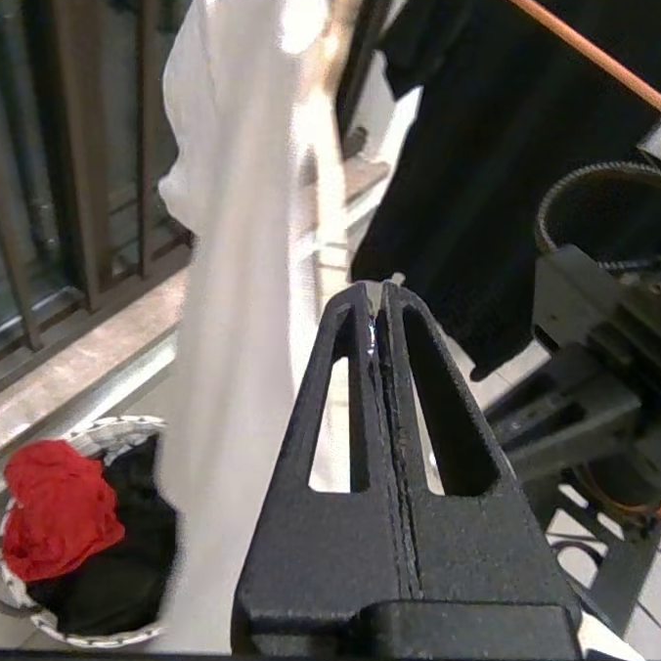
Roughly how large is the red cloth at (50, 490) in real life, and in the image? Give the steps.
Physical span ≈ 20.4 cm
Opposite edges: (38, 442), (71, 571)
Span in the image = sqrt((71 - 38)^2 + (571 - 442)^2) = 133 px
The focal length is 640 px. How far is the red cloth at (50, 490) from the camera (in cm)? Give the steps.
Distance from the camera = focal length * physical span / span in the image = 640 * 20.4 / 133 = 98.2 cm
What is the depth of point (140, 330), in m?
1.27
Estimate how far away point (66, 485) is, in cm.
98.8
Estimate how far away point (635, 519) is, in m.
0.66
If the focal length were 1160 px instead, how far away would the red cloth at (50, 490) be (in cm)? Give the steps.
Distance from the camera = focal length * physical span / span in the image = 1160 * 20.4 / 133 = 177.9 cm
